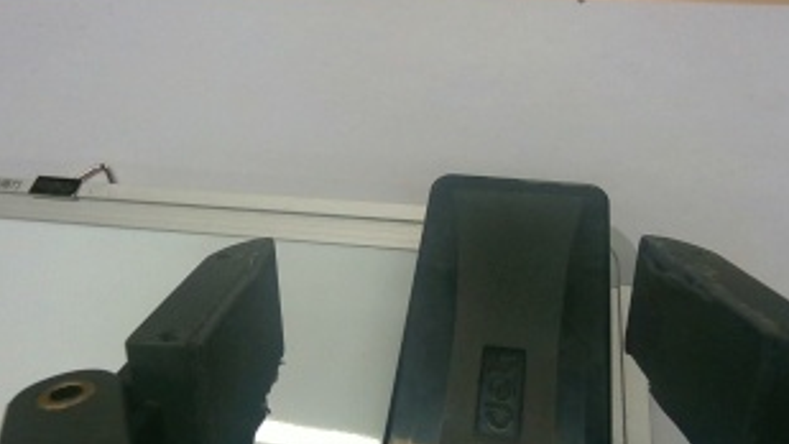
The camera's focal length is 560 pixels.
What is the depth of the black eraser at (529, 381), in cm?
12.9
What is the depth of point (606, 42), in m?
0.244
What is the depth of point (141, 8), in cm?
27.4
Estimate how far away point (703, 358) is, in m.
0.084
